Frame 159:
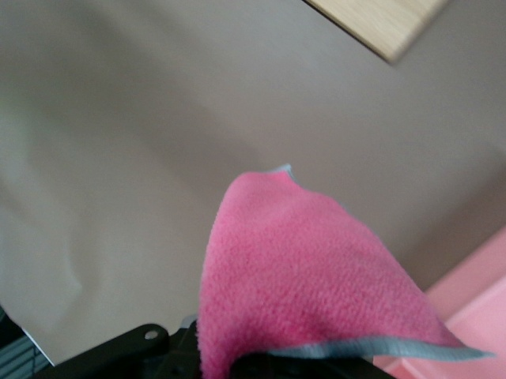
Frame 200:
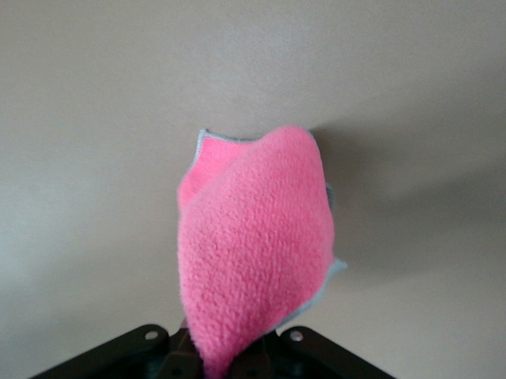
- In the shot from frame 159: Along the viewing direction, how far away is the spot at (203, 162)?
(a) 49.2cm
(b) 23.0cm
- a
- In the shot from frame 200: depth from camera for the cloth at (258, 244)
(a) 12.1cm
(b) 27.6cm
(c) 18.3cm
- a
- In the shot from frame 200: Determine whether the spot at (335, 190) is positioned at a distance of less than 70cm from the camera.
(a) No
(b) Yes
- b
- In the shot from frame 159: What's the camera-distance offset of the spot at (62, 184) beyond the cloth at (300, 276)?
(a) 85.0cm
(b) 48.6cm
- b
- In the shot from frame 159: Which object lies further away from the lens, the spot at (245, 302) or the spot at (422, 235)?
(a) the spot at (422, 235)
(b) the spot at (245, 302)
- a
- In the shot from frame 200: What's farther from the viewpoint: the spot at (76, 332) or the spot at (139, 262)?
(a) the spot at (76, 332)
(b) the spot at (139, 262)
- a
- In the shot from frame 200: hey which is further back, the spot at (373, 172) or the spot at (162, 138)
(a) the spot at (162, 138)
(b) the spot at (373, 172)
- a
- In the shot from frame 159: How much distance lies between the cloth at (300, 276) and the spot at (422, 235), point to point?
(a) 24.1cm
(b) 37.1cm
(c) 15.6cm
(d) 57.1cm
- b
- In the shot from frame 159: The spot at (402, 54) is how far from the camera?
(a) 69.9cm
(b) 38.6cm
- b
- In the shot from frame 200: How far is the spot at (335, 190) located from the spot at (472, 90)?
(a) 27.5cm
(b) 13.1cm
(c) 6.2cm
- b
